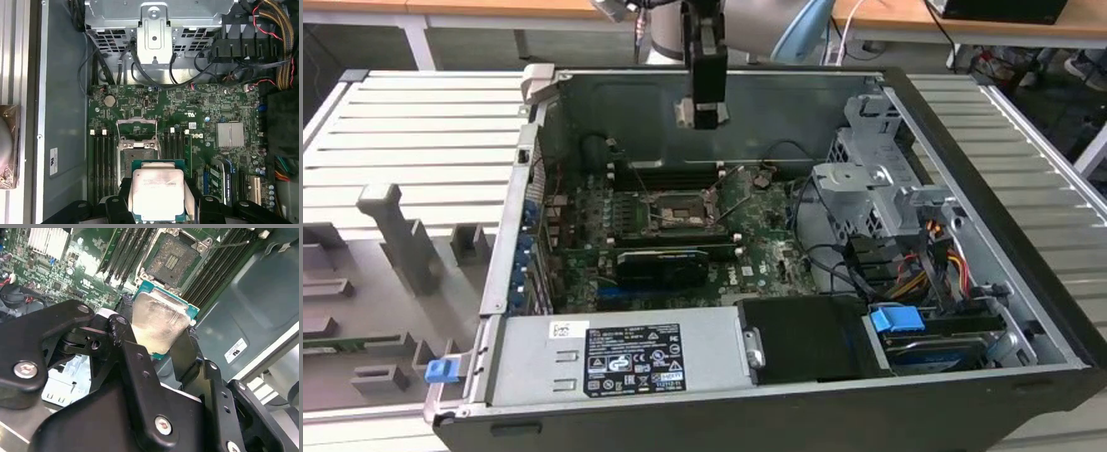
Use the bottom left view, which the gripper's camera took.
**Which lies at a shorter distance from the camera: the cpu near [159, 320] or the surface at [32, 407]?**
the surface at [32, 407]

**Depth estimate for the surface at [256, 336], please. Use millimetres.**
roughly 225 millimetres

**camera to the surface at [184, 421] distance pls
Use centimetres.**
roughly 7.8 centimetres

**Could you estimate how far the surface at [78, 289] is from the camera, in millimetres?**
roughly 313 millimetres

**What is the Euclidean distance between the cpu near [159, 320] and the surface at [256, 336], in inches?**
roughly 5.3 inches

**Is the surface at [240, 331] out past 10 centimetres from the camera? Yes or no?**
yes

